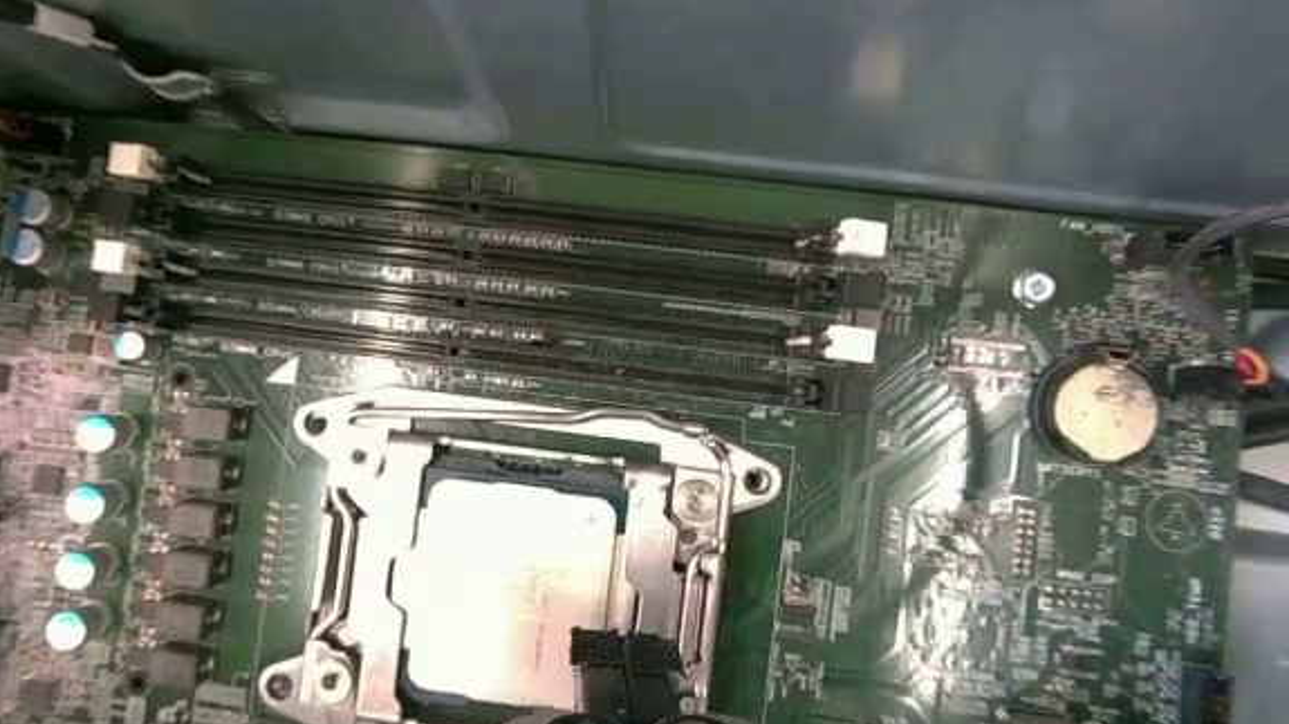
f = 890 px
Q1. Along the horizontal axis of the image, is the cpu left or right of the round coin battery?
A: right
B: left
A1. B: left

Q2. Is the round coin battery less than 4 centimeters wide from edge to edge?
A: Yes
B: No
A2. A: Yes

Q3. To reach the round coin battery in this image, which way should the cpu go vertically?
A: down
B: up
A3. B: up

